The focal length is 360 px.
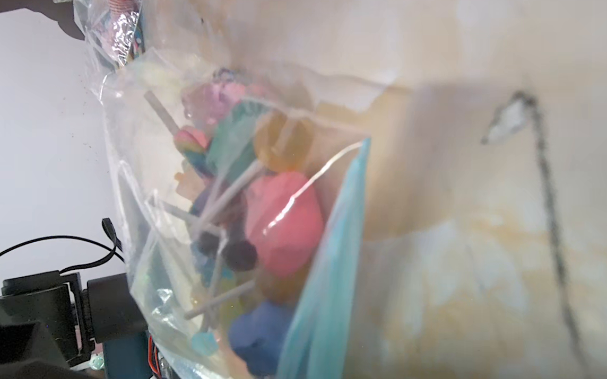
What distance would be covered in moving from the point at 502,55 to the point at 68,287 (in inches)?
16.19

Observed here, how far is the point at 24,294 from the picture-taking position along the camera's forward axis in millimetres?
330

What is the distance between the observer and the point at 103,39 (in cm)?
34.1

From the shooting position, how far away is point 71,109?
0.593 metres

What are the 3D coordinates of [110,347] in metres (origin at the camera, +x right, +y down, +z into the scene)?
(-0.198, 0.153, 0.368)

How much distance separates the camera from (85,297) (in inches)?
14.07

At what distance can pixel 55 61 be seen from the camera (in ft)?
1.848

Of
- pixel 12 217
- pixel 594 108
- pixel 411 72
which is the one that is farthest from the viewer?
pixel 12 217

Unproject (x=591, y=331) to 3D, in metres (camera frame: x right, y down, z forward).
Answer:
(0.035, 0.016, 0.040)

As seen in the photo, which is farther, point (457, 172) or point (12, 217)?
point (12, 217)

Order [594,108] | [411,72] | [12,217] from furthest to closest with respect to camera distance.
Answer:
[12,217], [411,72], [594,108]

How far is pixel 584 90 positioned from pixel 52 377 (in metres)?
0.115

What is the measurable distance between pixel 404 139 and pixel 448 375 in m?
0.041

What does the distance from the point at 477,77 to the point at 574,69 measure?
0.48 inches

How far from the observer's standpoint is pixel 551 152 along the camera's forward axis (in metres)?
0.043

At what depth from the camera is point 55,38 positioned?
0.553 m

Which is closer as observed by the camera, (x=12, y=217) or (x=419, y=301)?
(x=419, y=301)

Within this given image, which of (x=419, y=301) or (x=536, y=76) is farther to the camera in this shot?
(x=419, y=301)

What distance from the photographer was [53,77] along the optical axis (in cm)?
56.8

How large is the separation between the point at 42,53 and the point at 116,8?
32.4 centimetres

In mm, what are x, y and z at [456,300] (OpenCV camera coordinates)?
(26, 18, 57)

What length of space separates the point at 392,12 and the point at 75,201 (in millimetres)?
709

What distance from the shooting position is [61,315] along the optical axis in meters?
0.338
